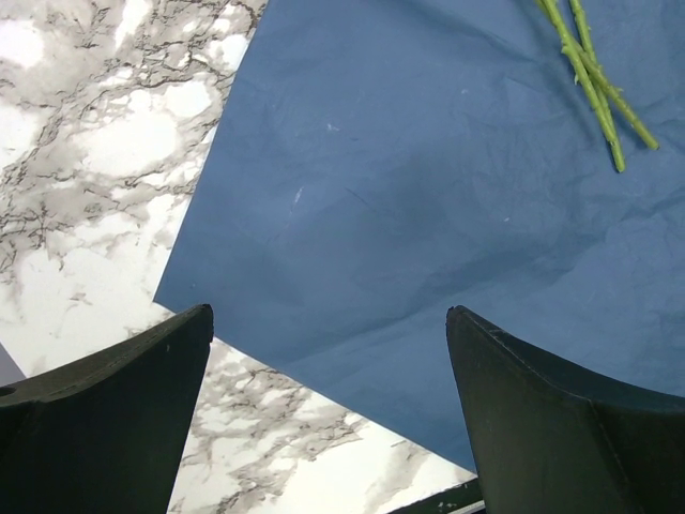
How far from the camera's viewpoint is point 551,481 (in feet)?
0.25

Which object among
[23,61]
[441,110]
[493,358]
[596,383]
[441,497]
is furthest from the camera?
[441,497]

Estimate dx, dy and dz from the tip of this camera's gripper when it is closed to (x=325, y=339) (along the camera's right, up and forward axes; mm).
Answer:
(-8, -39, 163)

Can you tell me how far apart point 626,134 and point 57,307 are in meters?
0.43

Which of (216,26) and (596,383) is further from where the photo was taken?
(216,26)

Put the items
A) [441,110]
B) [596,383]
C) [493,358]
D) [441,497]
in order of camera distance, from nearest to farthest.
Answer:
[596,383], [493,358], [441,110], [441,497]

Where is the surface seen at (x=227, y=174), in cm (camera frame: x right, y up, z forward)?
(-8.2, 6.1, 29.1)

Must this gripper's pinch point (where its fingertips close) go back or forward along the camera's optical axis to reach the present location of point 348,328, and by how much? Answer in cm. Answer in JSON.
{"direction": "forward", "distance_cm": 15.9}

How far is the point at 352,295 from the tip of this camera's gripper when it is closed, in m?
0.15

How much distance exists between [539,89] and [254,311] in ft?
0.80

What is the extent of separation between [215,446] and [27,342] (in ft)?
0.58

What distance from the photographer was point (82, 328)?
0.33m

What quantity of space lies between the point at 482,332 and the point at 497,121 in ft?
0.64

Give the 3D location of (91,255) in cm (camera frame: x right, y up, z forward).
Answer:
(-19.3, 0.5, 31.7)

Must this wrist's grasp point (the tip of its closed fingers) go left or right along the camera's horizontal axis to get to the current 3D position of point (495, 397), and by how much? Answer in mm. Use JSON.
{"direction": "right", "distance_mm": 44}

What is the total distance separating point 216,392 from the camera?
0.33m

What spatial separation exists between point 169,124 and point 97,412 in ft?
0.83

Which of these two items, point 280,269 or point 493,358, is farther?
point 280,269

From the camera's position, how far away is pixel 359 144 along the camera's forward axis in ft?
0.91

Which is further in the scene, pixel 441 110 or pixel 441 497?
pixel 441 497

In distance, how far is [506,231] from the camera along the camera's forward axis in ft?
0.92

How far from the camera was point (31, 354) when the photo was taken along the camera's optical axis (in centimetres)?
34.2

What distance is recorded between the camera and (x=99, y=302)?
0.33 metres

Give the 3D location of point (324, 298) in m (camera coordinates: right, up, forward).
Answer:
(-0.015, -0.026, 0.305)

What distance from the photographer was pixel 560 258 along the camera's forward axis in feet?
0.93

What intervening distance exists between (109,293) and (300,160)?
0.18 meters

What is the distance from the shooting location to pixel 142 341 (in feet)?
0.35
